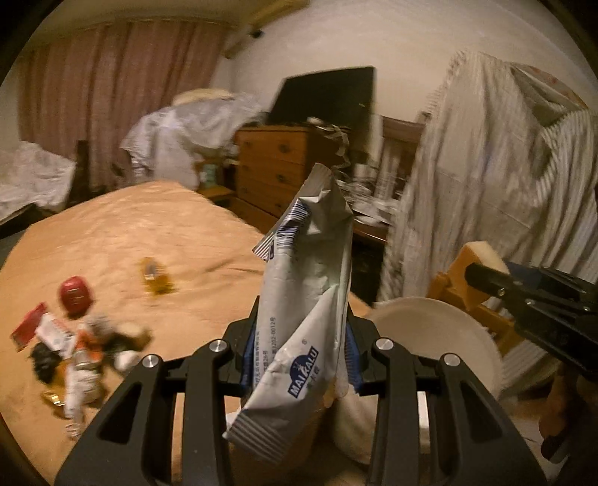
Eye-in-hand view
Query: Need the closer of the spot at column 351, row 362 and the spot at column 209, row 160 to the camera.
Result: Pretty sure it's the spot at column 351, row 362.
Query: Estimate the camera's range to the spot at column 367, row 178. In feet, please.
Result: I'd estimate 4.0 ft.
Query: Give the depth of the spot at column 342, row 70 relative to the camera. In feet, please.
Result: Depth: 4.1 ft.
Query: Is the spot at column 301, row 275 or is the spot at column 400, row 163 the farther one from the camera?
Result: The spot at column 400, row 163 is more distant.
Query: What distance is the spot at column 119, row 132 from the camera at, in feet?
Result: Maybe 5.2 ft.
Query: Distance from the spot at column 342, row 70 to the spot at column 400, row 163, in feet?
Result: 2.7 ft
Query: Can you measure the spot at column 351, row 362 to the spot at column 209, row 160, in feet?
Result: Estimated: 7.1 ft.
